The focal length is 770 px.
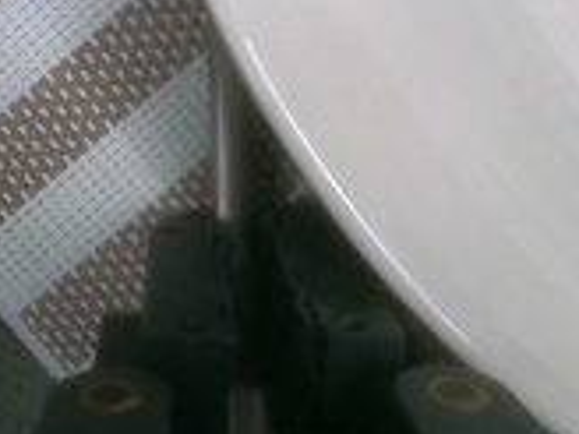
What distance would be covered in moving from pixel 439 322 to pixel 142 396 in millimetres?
26

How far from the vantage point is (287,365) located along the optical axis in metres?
0.081

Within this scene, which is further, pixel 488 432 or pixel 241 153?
pixel 241 153

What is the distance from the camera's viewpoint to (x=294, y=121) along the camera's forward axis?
0.229 feet

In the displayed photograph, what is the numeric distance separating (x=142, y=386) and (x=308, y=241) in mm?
28

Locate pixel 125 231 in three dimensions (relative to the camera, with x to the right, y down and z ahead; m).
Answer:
(-0.023, 0.002, 0.103)

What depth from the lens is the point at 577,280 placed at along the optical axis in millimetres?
86

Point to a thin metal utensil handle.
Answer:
[224,142]

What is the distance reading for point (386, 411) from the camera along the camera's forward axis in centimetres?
7.0

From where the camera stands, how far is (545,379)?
0.067 m

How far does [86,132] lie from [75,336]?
0.028m

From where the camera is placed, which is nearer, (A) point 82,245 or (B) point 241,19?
(B) point 241,19

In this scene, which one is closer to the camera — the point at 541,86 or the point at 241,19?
the point at 241,19

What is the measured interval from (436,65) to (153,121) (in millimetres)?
39

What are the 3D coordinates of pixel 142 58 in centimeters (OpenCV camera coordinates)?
(-2.0, -2.1, 10.0)

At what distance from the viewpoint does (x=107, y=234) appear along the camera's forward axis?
10.3 centimetres

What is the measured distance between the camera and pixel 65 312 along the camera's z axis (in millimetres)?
103

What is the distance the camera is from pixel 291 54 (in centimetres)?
7.0
